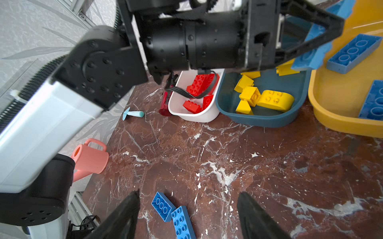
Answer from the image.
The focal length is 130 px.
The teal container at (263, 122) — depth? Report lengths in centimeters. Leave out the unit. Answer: 25.6
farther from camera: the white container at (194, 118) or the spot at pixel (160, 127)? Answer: spot at pixel (160, 127)
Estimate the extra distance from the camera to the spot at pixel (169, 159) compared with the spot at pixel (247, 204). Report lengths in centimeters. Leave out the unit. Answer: 33.4
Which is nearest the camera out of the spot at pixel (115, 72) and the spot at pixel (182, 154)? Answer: spot at pixel (115, 72)
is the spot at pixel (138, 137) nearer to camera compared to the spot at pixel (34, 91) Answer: No.
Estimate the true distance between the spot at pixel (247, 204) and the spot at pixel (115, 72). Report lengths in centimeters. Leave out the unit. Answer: 14.6
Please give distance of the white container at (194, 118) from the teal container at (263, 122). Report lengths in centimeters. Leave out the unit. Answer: 16.6
